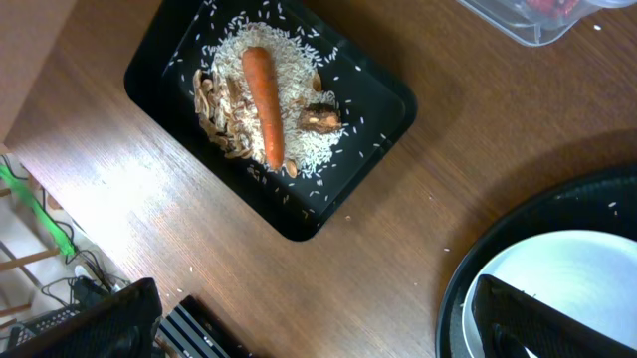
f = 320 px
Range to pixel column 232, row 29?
Approx. 34.9 cm.

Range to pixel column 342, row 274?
Approx. 36.8 cm.

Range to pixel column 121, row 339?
Approx. 7.8 cm.

